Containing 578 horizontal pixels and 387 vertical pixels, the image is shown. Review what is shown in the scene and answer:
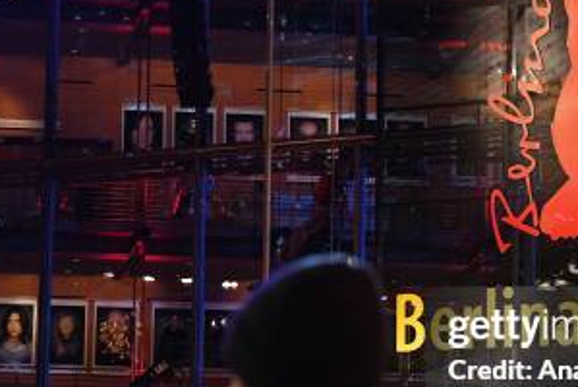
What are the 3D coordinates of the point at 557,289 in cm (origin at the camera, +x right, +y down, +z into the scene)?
(253, 90, 1758)

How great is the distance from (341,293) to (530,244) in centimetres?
1535

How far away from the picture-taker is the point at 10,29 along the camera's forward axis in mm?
26215

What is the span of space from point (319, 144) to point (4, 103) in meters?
7.45

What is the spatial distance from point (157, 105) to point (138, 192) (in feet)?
10.1

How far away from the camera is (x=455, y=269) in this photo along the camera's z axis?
2079 centimetres

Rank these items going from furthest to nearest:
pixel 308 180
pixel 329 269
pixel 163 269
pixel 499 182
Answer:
pixel 163 269
pixel 308 180
pixel 499 182
pixel 329 269

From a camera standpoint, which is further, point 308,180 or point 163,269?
point 163,269

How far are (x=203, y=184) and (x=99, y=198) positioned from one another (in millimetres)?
3077

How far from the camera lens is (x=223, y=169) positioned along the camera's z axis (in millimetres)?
21753

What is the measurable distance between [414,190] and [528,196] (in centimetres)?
207

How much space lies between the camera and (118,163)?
869 inches

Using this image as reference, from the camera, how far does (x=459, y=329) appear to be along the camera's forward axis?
57.0ft

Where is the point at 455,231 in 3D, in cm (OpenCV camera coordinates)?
(180, 41, 2028)

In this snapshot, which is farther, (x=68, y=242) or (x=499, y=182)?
(x=68, y=242)

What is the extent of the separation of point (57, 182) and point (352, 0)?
443cm

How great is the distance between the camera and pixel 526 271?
18099 mm

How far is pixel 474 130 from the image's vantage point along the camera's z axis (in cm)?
1946

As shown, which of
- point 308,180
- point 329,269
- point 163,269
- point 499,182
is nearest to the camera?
point 329,269

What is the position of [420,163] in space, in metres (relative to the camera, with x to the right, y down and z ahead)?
(1.41, -0.32, 20.14)

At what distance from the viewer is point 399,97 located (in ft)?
65.0

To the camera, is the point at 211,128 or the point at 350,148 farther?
the point at 211,128

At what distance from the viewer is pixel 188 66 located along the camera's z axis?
20770mm
